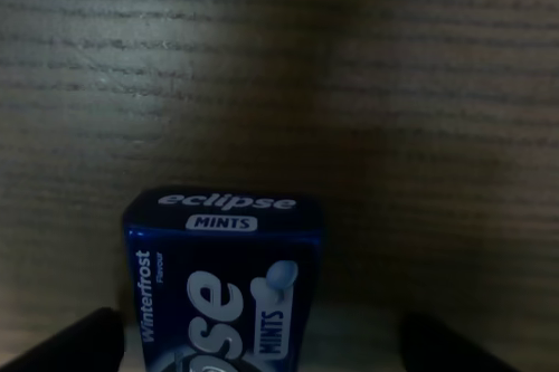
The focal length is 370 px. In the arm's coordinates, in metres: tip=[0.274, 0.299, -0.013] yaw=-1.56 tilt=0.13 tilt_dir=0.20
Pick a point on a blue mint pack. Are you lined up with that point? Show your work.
Blue mint pack: pixel (224, 245)
Spot straight below the gripper: (266, 311)
Offset right in the picture ≈ -0.008 m
Offset up in the picture ≈ 0.033 m
Picture right, in the arm's axes = (cos(yaw), sin(yaw)) = (cos(-1.56), sin(-1.56)) = (0.011, -1.000)
Picture up, in the arm's axes = (-sin(yaw), cos(yaw)) = (1.000, 0.011)
Move = offset right × picture right + offset up × picture up = -0.008 × (0.011, -1.000) + 0.033 × (1.000, 0.011) = (0.033, 0.008) m
Target = tip + move = (0.274, 0.299) + (0.033, 0.008) = (0.307, 0.307) m
Distance to move = √(0.033² + 0.008²) = 0.034 m
Lined up (within 0.02 m)? 0.034 ≥ 0.02, so no
